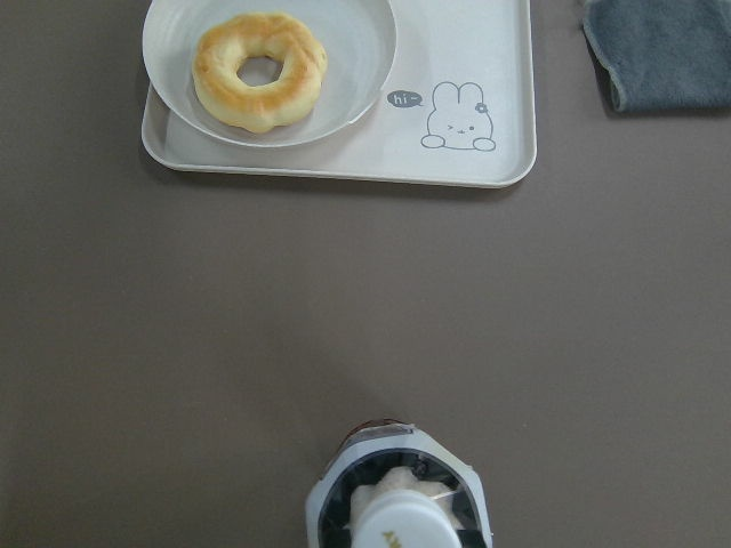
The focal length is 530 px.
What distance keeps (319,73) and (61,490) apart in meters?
0.344

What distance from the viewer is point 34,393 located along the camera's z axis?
36.1cm

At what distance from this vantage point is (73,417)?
1.176 ft

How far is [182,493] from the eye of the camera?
1.142ft

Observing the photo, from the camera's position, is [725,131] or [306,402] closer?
[306,402]

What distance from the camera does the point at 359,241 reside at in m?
0.402

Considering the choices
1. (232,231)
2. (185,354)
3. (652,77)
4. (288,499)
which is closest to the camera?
(288,499)

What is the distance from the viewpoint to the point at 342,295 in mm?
390

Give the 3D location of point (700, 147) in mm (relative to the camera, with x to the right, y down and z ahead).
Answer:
(277, -107, 437)

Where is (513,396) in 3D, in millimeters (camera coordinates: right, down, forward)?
(104, 85, 375)

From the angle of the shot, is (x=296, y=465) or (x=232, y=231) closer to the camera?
(x=296, y=465)

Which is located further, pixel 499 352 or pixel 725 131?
pixel 725 131

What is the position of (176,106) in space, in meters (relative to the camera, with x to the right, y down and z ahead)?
(-0.145, -0.130, 0.407)

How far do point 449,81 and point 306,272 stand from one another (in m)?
0.202

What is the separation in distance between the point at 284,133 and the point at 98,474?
276 mm

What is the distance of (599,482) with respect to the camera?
0.361 m

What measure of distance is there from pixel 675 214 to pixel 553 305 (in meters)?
0.130

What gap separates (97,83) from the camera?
42.9 cm

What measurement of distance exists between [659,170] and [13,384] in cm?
51.0

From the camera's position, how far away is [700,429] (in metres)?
0.374

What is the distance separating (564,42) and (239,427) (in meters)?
0.413

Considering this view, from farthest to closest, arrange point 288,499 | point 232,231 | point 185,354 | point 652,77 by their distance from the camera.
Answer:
point 652,77 → point 232,231 → point 185,354 → point 288,499

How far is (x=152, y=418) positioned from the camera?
36.0 cm
